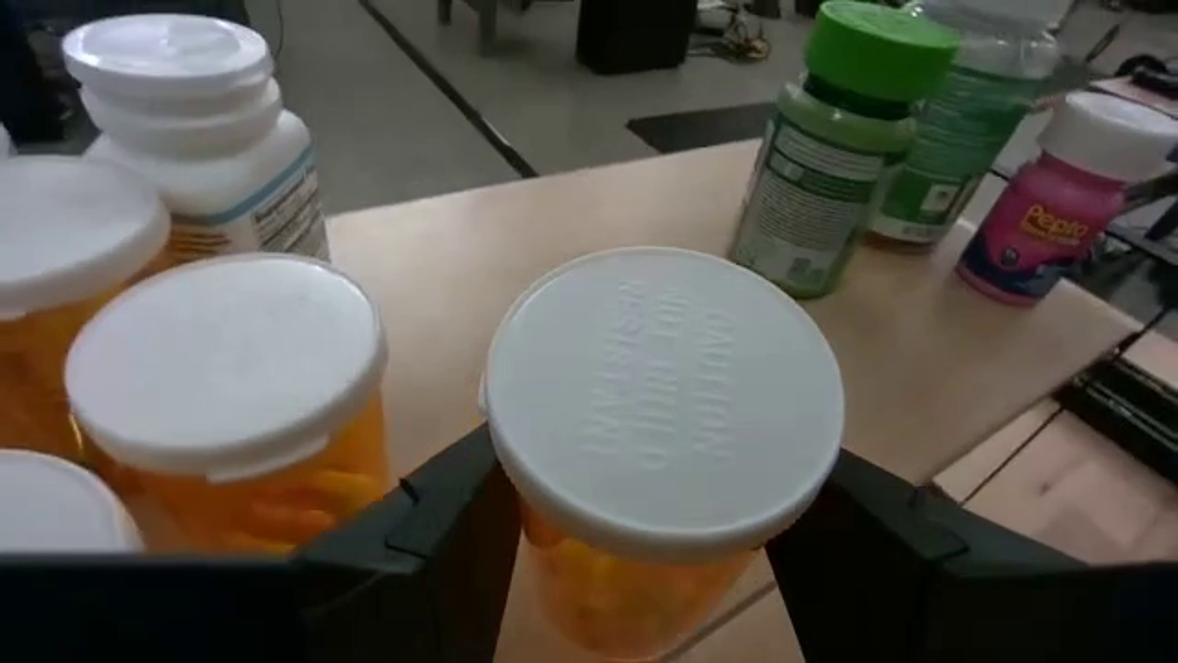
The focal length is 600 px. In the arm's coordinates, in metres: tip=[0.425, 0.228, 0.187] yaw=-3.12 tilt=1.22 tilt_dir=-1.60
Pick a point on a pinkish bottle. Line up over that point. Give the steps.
Pinkish bottle: pixel (1059, 194)
Going straight down, the gripper lands at: (647, 440)
Error right in the picture ≈ 0.168 m
Error up in the picture ≈ 0.135 m
Picture right, in the arm's axes = (cos(yaw), sin(yaw)) = (cos(-3.12), sin(-3.12)) = (-1.000, -0.022)
Picture up, in the arm's axes = (-sin(yaw), cos(yaw)) = (0.022, -1.000)
Move = error right × picture right + error up × picture up = 0.168 × (-1.000, -0.022) + 0.135 × (0.022, -1.000) = (-0.165, -0.139) m
Target = tip + move = (0.425, 0.228) + (-0.165, -0.139) = (0.260, 0.089) m
Distance to move = √((-0.165)² + (-0.139)²) = 0.216 m
Already lined up (within 0.02 m)? 0.216 ≥ 0.02, so no
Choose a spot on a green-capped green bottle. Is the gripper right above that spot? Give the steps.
Green-capped green bottle: pixel (829, 146)
Going straight down, the gripper lands at: (647, 440)
Error right in the picture ≈ 0.066 m
Error up in the picture ≈ 0.118 m
Picture right, in the arm's axes = (cos(yaw), sin(yaw)) = (cos(-3.12), sin(-3.12)) = (-1.000, -0.022)
Picture up, in the arm's axes = (-sin(yaw), cos(yaw)) = (0.022, -1.000)
Move = error right × picture right + error up × picture up = 0.066 × (-1.000, -0.022) + 0.118 × (0.022, -1.000) = (-0.063, -0.119) m
Target = tip + move = (0.425, 0.228) + (-0.063, -0.119) = (0.362, 0.109) m
Distance to move = √((-0.063)² + (-0.119)²) = 0.135 m
Lined up (within 0.02 m)? 0.135 ≥ 0.02, so no
